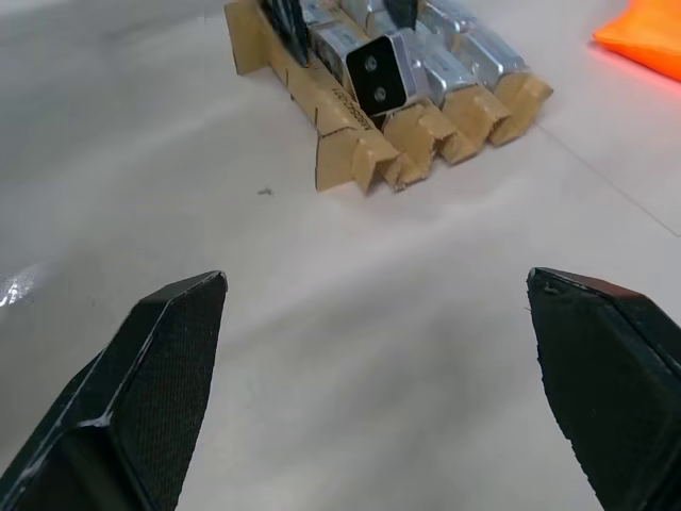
**Question:** does the camera sit more than 500 millimetres from the spot at pixel (389, 270)
**Answer:** no

**Question:** Does the spot at pixel (393, 182) fall at a range of less than 640 millimetres from the camera?
**Answer:** yes

**Question:** Is the spot at pixel (583, 160) in front of the cameras located at (376, 67), as seen from the camera?
**Answer:** no

**Question:** State how much farther from the camera the spot at pixel (263, 26) is than the spot at pixel (374, 131).
**Answer:** 52 millimetres behind.

**Question:** Camera distance of the spot at pixel (334, 119)?
**Answer:** Its depth is about 266 millimetres.

